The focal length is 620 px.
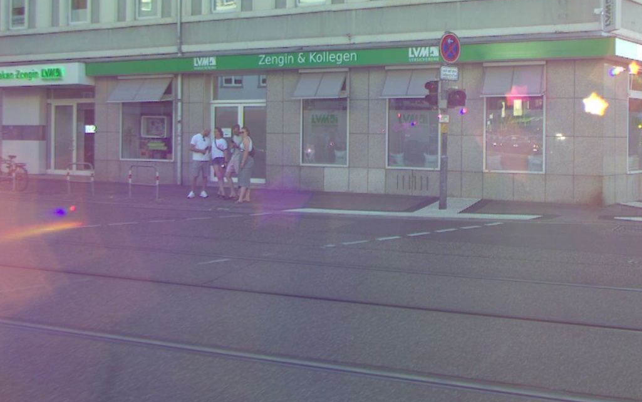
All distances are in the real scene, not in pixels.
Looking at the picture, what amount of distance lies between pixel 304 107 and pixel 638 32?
8.80m

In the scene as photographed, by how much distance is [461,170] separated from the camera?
50.1 feet

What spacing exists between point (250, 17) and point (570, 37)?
8802 mm

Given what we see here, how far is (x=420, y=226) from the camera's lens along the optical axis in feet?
35.3

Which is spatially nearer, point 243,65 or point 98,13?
point 243,65

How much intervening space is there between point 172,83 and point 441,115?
30.2 ft

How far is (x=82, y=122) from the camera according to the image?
23163 millimetres

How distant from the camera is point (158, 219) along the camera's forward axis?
11.5m

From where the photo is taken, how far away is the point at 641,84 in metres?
15.7

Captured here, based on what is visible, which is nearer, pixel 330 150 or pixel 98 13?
pixel 330 150

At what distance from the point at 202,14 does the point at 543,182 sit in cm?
1077

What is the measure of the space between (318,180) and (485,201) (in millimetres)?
4701

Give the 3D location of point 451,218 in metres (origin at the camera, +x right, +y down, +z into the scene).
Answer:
(2.55, 0.32, 12.07)

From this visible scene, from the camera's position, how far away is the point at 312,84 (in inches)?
647

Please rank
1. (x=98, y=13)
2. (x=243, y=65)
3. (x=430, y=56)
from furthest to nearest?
(x=98, y=13)
(x=243, y=65)
(x=430, y=56)

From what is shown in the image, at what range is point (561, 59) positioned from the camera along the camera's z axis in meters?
14.0

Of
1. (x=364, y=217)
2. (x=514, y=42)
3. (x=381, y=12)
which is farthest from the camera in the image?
(x=381, y=12)

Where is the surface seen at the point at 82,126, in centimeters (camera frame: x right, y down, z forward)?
(-870, -264, 2315)

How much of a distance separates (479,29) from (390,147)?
3.62 metres

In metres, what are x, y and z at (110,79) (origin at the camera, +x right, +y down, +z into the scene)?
(-6.72, -3.75, 20.00)

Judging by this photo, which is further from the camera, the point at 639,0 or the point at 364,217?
the point at 639,0

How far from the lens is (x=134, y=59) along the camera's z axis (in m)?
18.9

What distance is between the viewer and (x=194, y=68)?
711 inches
